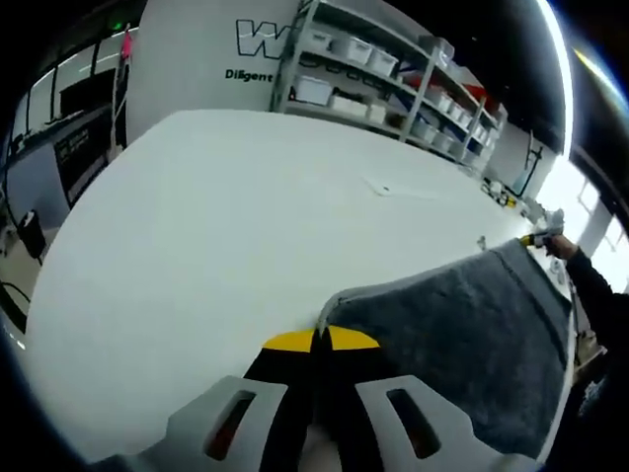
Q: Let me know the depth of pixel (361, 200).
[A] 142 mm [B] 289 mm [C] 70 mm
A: B
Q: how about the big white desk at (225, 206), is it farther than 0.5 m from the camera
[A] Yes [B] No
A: B
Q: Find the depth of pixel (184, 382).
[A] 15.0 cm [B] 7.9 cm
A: B
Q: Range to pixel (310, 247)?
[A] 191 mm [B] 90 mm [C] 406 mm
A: A
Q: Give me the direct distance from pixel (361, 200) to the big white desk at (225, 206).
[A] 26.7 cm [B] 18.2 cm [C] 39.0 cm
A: B
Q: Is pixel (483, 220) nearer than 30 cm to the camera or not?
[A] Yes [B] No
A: B
